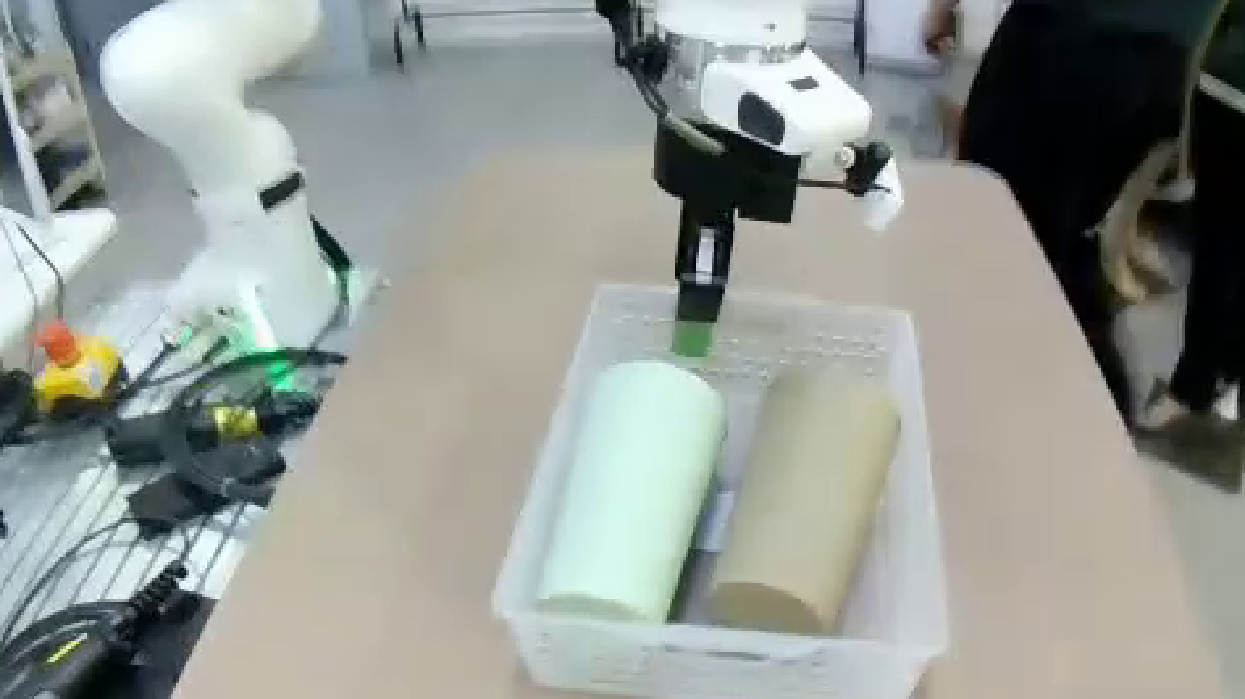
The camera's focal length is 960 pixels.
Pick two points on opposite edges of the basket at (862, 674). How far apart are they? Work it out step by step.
True size ≈ 21.1 cm
Edge pixels: (530, 478), (935, 520)
Size in pixels = √((935 − 530)² + (520 − 478)²) = 407 px
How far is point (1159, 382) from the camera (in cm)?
192.0
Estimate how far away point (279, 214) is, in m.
0.885
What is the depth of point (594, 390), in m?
0.544
